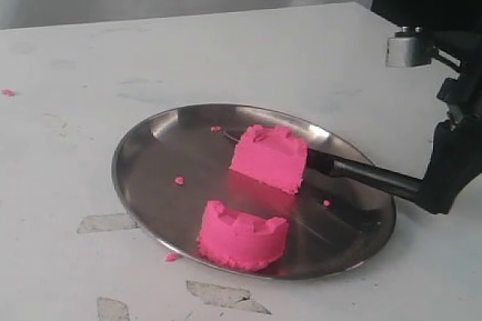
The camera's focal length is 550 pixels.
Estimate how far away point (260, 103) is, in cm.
64.4
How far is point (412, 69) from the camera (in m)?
0.783
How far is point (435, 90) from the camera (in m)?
0.740
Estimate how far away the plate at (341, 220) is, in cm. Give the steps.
Real size ≈ 25.5 cm
Opposite edges: (113, 157), (394, 227)
Apparent size = sqrt((394 - 113)^2 + (227 - 157)^2) = 290 px
Depth = focal length * real size / apparent size = 550 * 25.5 / 290 = 48.4 cm
